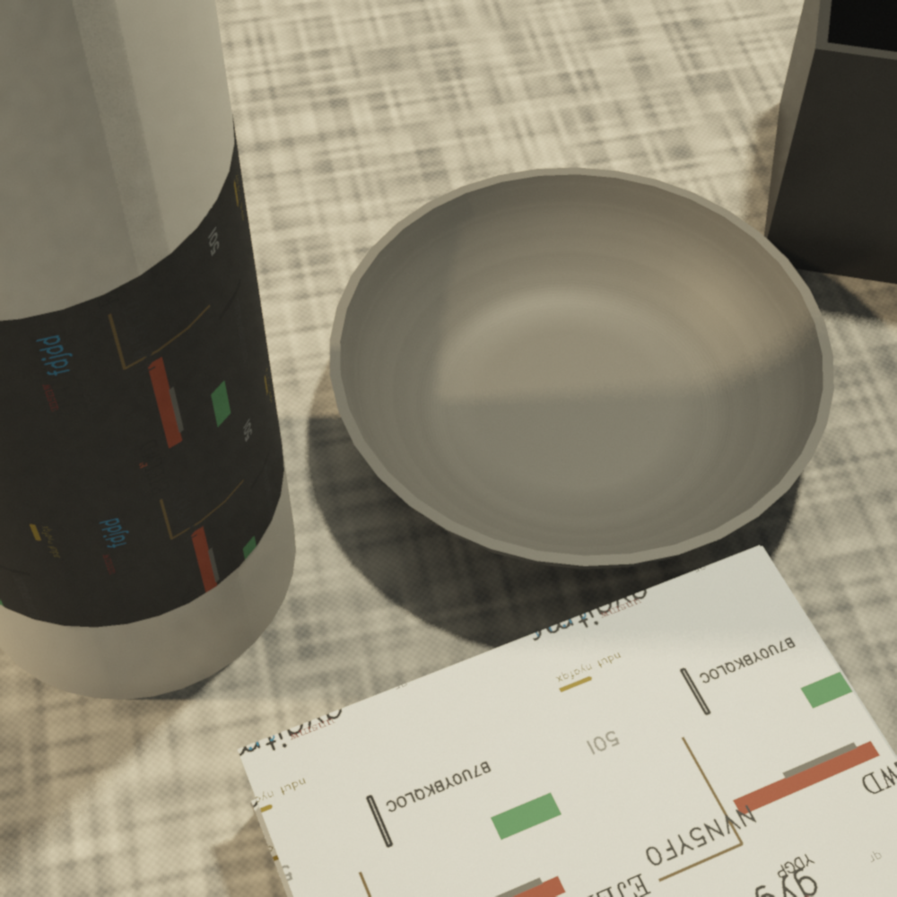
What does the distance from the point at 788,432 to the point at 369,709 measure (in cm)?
14.4

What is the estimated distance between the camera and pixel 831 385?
1.390 ft

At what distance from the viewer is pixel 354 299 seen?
1.451 feet

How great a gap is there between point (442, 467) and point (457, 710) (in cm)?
9.0

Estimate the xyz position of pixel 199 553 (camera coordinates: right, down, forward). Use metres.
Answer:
(-0.058, 0.025, 0.362)

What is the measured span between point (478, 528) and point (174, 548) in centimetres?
9.3

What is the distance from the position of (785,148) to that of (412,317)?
0.124 meters

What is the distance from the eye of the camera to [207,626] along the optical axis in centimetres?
38.9

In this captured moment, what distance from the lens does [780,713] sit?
1.204ft

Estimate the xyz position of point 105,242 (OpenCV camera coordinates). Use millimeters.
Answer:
(-60, -36, 272)

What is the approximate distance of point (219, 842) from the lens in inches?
15.05

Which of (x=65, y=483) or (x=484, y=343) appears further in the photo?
(x=484, y=343)

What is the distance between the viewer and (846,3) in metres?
0.491

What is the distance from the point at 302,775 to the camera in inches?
14.09

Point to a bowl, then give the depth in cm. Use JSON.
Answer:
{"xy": [581, 367], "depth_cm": 46.2}

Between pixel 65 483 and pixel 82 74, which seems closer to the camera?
pixel 82 74

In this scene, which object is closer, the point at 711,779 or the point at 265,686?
the point at 711,779

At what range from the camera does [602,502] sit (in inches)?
17.11
